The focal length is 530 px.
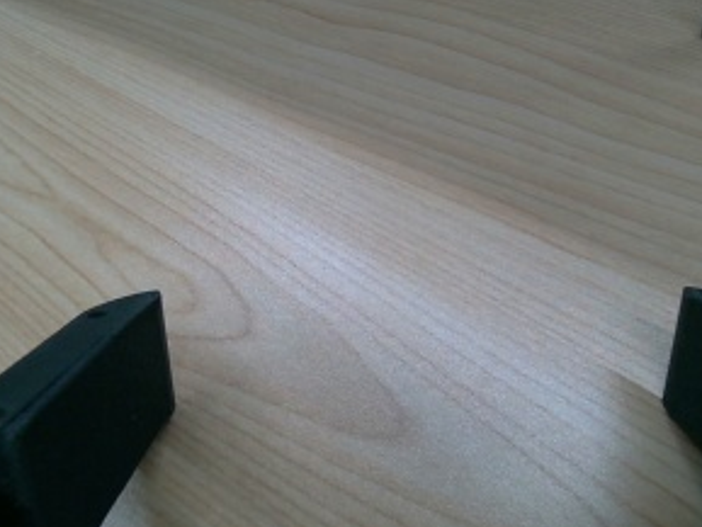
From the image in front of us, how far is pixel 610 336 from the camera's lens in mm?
138

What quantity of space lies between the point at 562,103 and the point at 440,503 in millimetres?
160

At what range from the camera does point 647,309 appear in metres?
0.144

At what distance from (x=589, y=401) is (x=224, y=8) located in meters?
0.228

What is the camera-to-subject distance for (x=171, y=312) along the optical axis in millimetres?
141

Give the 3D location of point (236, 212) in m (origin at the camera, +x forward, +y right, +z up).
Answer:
(0.164, -0.035, 0.016)

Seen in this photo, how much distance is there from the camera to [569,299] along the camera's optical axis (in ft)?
0.477

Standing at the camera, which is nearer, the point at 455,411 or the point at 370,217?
the point at 455,411

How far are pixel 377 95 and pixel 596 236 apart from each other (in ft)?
0.319

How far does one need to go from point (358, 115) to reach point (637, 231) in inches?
4.09

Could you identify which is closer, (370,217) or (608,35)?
(370,217)

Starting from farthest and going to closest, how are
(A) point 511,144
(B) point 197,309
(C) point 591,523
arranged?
(A) point 511,144, (B) point 197,309, (C) point 591,523

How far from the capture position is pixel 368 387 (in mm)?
129

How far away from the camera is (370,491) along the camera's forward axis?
11.4 cm

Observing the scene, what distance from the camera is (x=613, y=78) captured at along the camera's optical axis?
21.5 cm

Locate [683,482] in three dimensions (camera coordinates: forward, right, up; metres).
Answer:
(0.112, 0.073, -0.048)

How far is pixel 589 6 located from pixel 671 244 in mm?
156

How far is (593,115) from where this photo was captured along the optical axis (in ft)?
0.653

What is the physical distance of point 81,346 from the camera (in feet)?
0.238

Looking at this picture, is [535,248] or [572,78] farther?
[572,78]

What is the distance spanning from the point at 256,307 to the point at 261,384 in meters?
0.023

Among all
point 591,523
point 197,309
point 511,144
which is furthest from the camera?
point 511,144

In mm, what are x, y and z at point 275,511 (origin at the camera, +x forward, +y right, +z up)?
(111, -16, -52)
